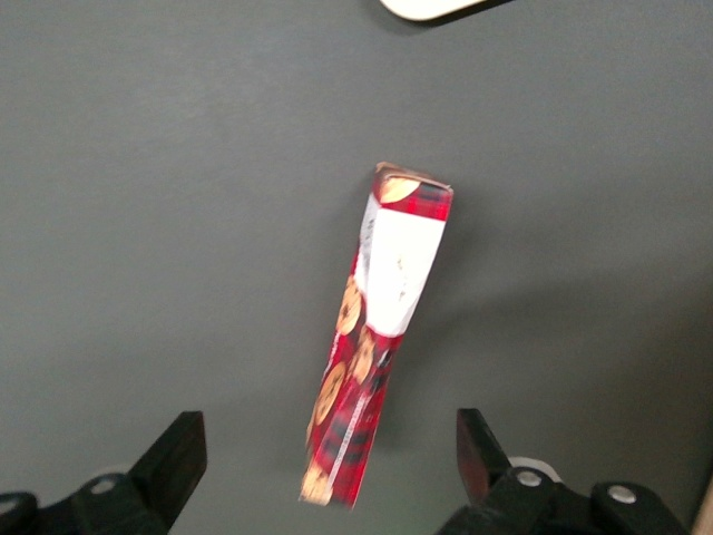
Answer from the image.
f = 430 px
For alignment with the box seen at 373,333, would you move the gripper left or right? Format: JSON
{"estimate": "right"}
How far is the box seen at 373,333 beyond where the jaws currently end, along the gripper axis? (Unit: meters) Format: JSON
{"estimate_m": 0.099}
